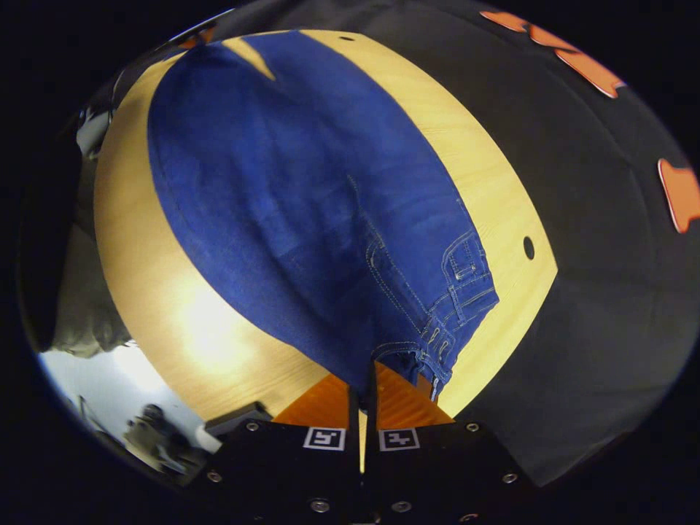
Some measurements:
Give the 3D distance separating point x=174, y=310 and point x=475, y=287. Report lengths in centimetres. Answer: 32.7 cm
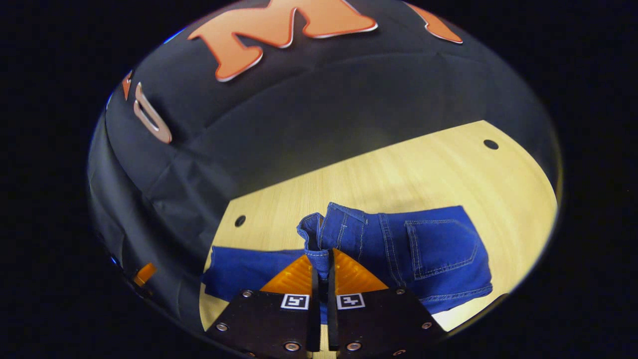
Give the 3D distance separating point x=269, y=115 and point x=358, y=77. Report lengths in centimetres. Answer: 23.7 cm
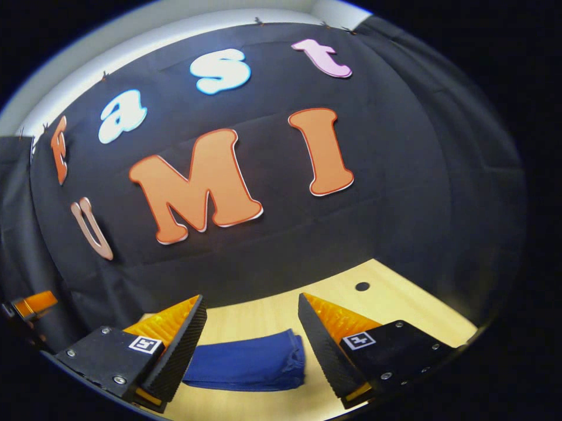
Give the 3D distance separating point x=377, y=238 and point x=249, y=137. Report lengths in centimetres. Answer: 65.6 cm
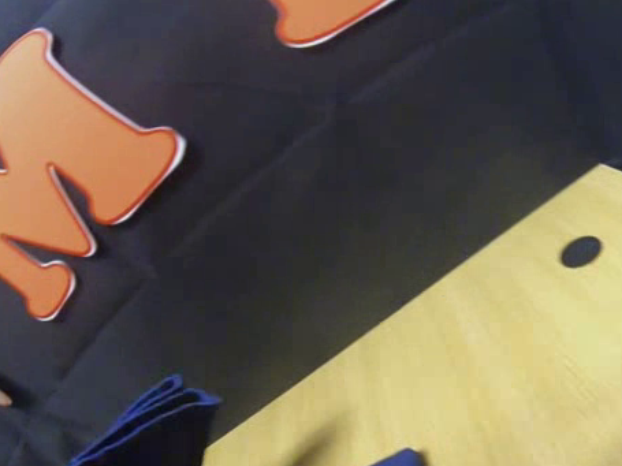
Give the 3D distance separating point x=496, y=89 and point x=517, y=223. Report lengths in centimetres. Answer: 21.9 cm
